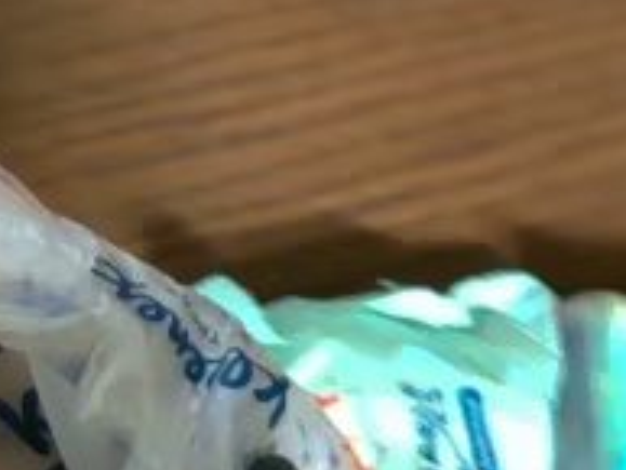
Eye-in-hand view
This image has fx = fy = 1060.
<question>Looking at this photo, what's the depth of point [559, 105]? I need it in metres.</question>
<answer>0.251 m</answer>
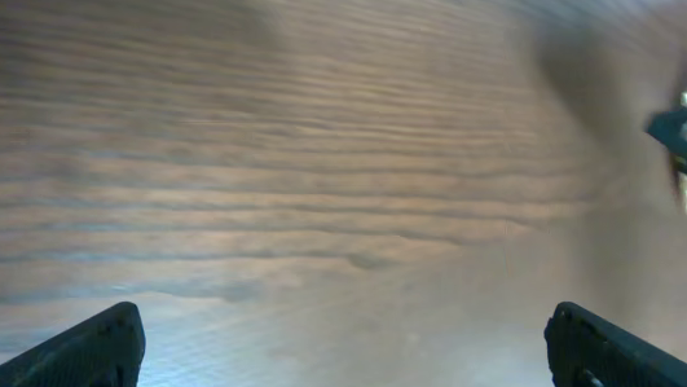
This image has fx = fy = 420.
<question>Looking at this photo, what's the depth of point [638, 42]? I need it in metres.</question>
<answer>0.538 m</answer>
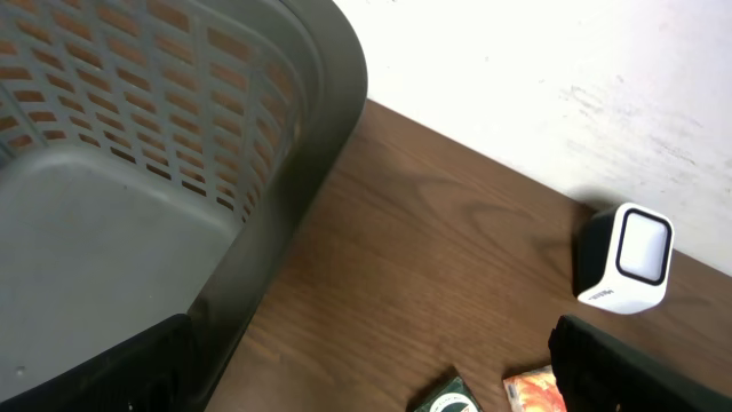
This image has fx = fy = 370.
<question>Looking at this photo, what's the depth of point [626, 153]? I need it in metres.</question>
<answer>0.460 m</answer>
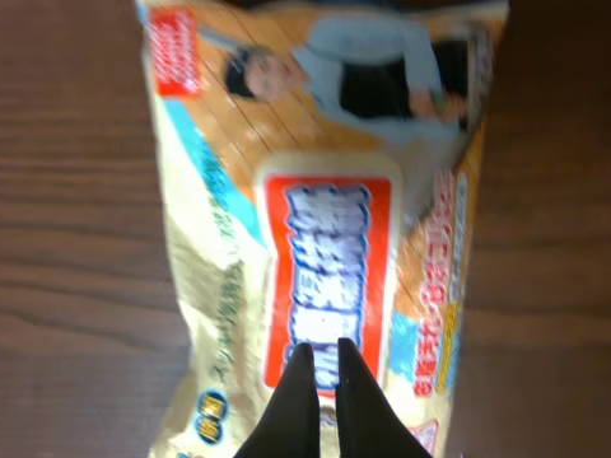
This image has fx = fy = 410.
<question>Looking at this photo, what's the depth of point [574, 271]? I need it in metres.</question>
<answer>0.174 m</answer>
